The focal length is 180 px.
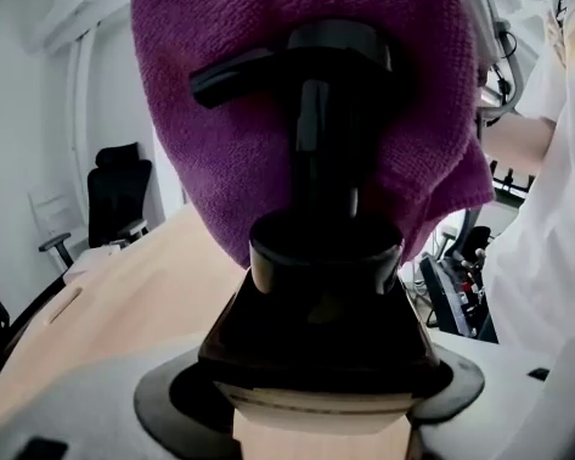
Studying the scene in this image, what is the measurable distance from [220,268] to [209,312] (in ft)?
0.389

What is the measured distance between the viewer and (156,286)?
0.323 meters

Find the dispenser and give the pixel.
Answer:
(323, 291)

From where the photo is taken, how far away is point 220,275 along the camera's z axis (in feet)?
1.197

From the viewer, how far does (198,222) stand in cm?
59.7

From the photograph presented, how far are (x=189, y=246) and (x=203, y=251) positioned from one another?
0.055m

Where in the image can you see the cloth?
[244, 150]

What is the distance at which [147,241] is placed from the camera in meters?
0.473

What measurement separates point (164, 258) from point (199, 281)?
0.463 ft

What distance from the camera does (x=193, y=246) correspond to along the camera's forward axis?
46.3cm

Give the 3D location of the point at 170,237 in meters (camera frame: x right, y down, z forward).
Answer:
(-0.339, 0.021, 0.498)

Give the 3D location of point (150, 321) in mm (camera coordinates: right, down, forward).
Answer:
(-229, 146, 251)

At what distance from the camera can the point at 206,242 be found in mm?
481

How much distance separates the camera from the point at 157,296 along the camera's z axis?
301 mm

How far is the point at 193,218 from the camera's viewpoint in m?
0.627
